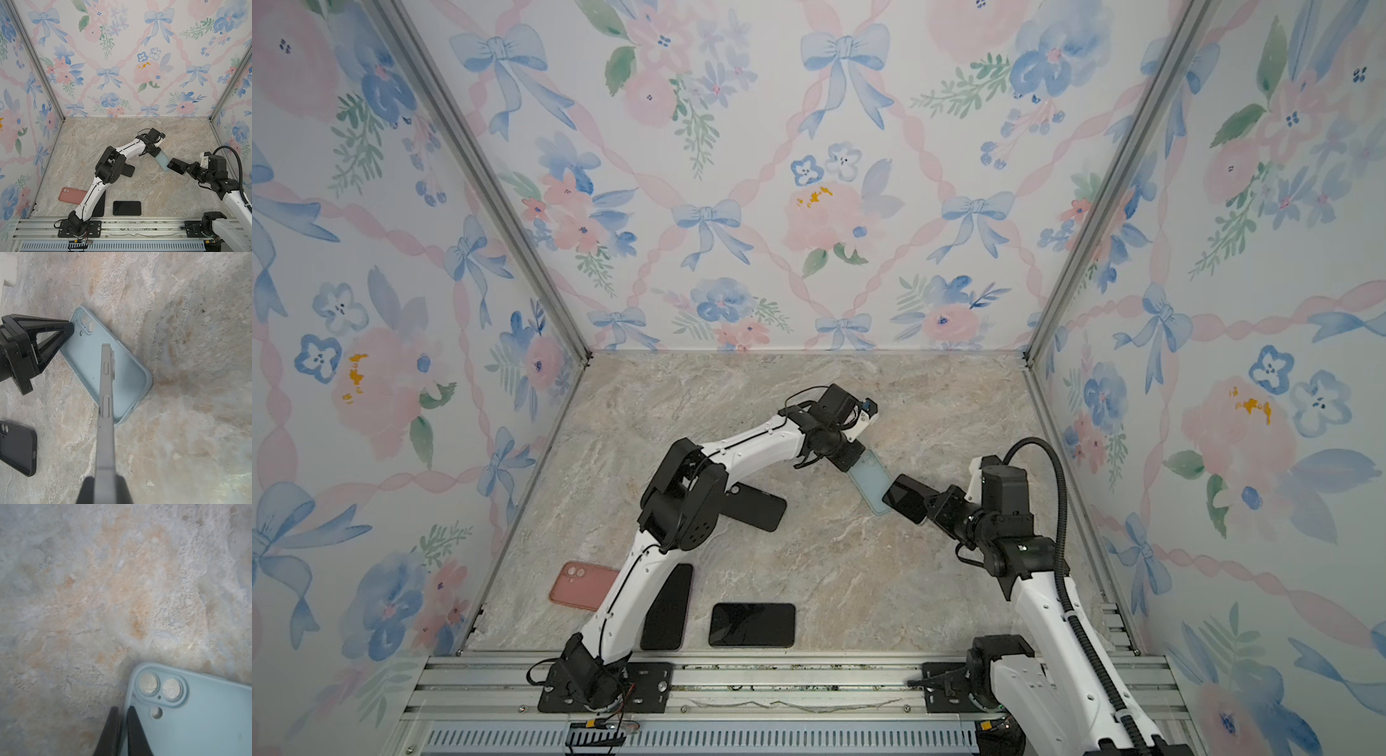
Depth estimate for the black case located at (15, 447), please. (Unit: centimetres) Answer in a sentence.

It's about 38.8 centimetres away.

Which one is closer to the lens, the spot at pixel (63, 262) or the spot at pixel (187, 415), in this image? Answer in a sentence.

The spot at pixel (187, 415) is the nearer one.

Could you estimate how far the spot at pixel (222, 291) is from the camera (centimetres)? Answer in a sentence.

I'd estimate 18.6 centimetres.

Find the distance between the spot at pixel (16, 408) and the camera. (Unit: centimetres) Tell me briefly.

Depth: 39.4 centimetres.

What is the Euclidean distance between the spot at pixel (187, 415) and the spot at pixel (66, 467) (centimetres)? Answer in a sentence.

I get 19.7 centimetres.

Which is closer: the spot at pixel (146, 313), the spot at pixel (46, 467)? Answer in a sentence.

The spot at pixel (146, 313) is nearer the lens.

